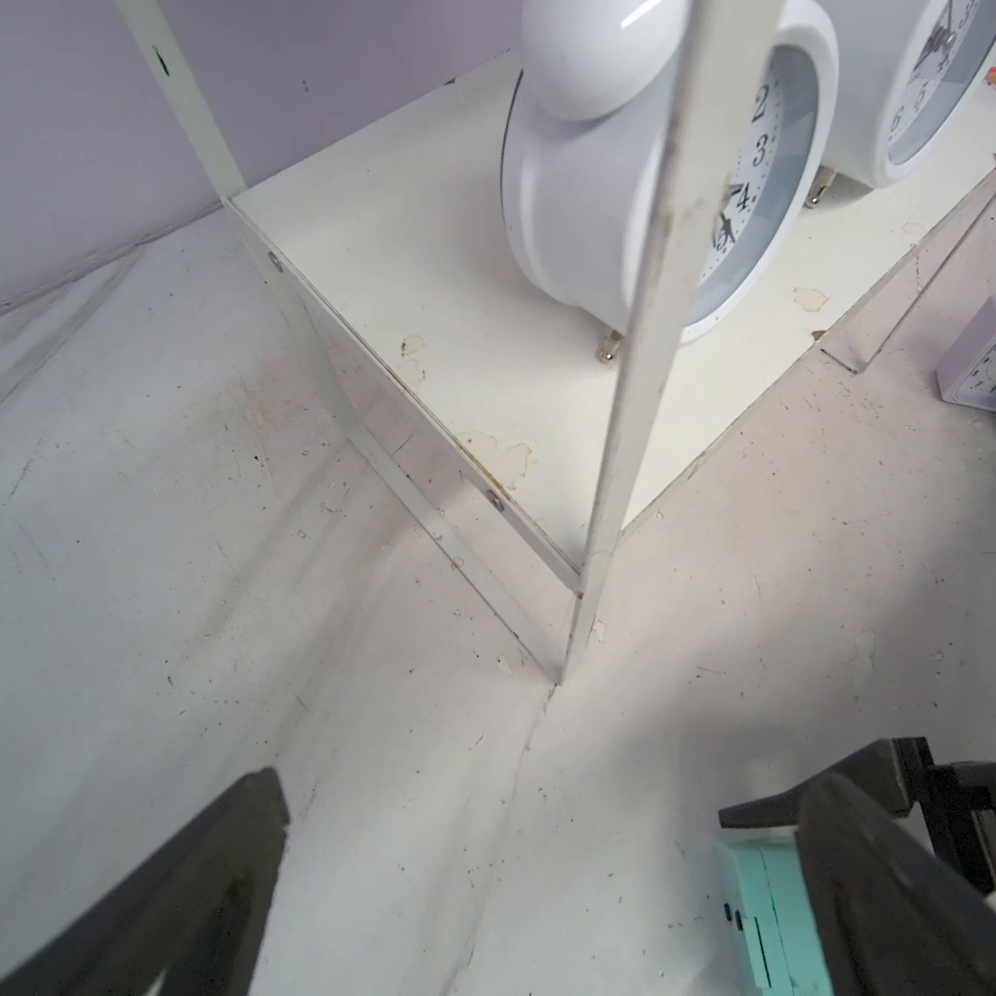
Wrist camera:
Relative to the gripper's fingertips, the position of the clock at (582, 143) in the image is higher.
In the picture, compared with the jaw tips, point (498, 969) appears lower.
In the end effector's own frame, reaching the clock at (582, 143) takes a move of 0.7 centimetres to the right, 9.7 centimetres up and 8.3 centimetres forward.
